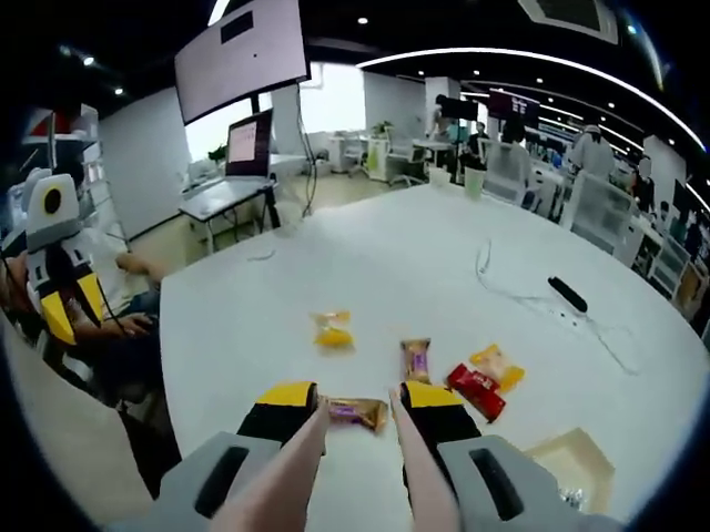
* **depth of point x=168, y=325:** 327 mm
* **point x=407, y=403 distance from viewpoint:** 82 mm
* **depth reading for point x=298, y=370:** 276 mm
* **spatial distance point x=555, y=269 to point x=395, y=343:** 460 mm
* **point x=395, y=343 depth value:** 308 mm
